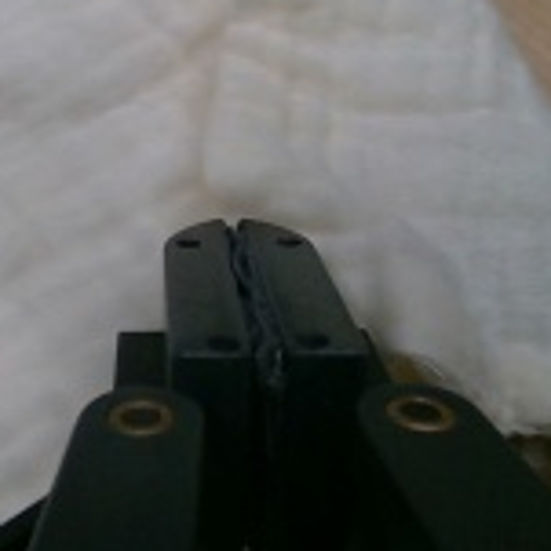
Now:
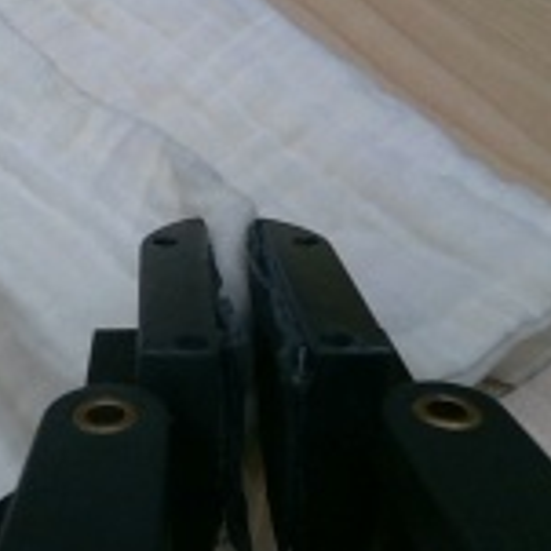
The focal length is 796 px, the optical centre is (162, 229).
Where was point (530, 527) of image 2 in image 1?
on the gripper
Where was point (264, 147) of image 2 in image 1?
hidden
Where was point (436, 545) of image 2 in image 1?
on the gripper
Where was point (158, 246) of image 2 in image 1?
on the gripper
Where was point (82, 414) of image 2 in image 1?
on the gripper
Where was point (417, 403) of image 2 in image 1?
on the gripper
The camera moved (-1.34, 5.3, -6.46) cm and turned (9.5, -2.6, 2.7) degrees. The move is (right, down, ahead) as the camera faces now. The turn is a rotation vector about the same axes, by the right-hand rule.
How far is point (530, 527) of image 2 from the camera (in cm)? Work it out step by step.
Same point in image 1: it moves with the camera, so can't triangulate
Depth ≈ 5.5 cm
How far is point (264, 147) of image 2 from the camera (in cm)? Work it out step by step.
Same point in image 1: hidden, so can't triangulate
Depth ≈ 16.2 cm
